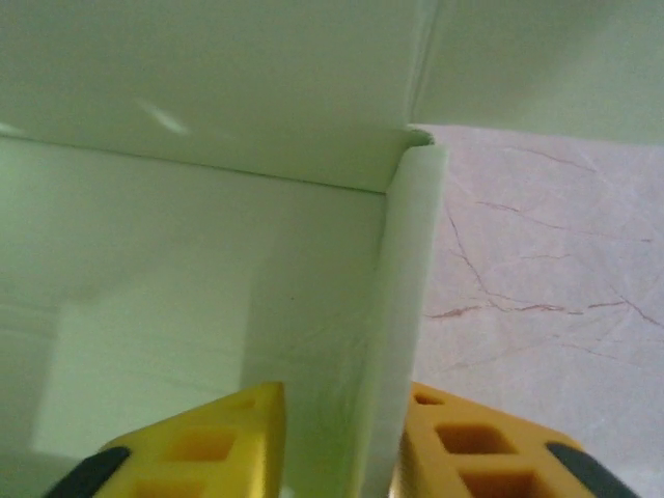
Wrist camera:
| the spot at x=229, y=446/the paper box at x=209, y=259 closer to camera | the spot at x=229, y=446 |
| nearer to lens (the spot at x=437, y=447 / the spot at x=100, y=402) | the spot at x=437, y=447 |
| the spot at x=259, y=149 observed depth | 98mm |
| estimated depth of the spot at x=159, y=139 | 101mm |
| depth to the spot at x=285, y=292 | 110mm |
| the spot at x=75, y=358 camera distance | 111mm |
